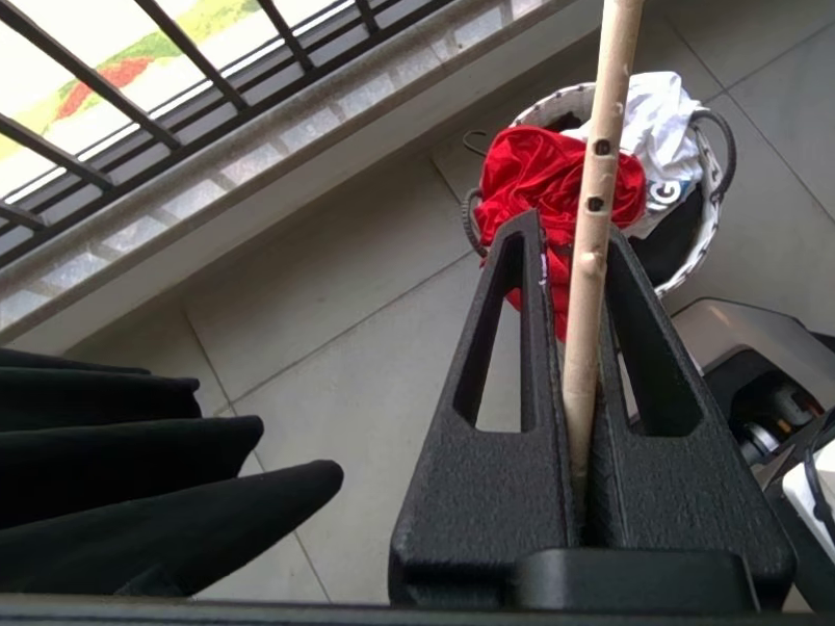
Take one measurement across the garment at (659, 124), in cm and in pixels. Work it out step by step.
Physical span: about 22.8 cm
Edge pixels: (658, 72), (662, 217)
Span in the image = sqrt((662 - 658)^2 + (217 - 72)^2) = 145 px
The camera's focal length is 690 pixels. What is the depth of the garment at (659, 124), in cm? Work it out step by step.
Distance from the camera = focal length * physical span / span in the image = 690 * 22.8 / 145 = 108.5 cm
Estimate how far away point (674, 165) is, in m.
1.047
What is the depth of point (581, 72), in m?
1.453
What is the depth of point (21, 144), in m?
0.944
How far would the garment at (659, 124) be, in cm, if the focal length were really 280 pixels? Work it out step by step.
Distance from the camera = focal length * physical span / span in the image = 280 * 22.8 / 145 = 44.0 cm
